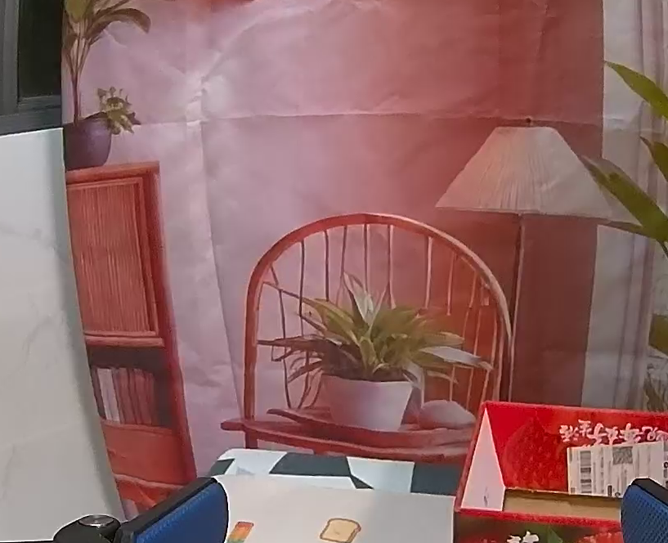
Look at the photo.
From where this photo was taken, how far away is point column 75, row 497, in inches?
46.0
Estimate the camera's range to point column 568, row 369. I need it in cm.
81.0
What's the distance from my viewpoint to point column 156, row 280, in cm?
93.6
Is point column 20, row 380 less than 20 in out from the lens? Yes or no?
no
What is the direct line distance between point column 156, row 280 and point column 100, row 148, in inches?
9.1
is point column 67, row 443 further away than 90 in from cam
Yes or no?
no
